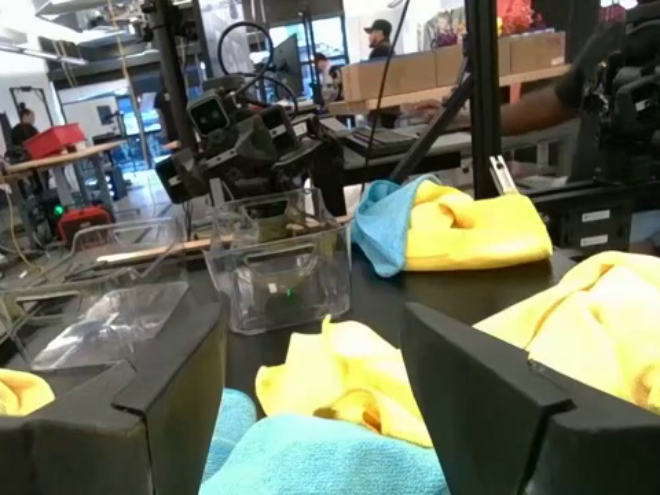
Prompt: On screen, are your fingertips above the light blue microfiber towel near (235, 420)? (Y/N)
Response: Y

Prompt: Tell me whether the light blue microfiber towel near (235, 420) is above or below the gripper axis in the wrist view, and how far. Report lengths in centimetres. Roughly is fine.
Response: down 18

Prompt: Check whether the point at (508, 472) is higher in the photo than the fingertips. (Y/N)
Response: N

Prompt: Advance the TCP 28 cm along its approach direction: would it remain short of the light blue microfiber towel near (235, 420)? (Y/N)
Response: N

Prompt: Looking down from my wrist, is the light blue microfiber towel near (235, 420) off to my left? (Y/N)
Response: Y

